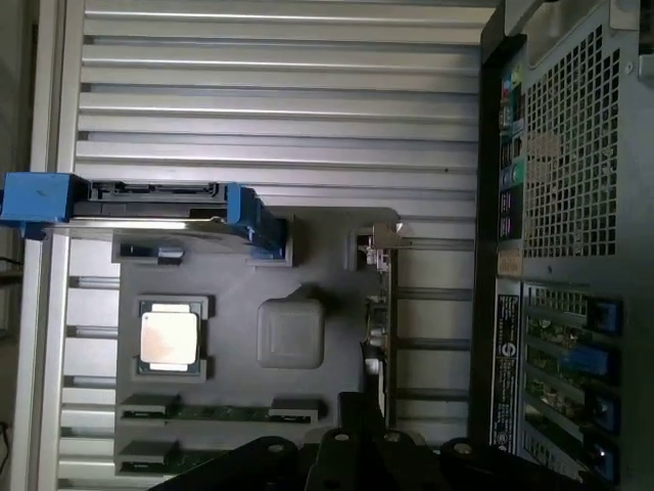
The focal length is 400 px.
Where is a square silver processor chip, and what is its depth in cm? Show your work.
Position in the image: (169, 332)
Endpoints: (169, 311), (169, 370)
Span in the image = 370 − 311 = 59 px
Real span ≈ 4.5 cm
Depth = focal length × real span ÷ span in the image = 400 × 4.5 ÷ 59 = 30.5 cm
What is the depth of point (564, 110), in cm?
21.8
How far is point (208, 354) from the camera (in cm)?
31.2
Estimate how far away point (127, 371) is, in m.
0.312
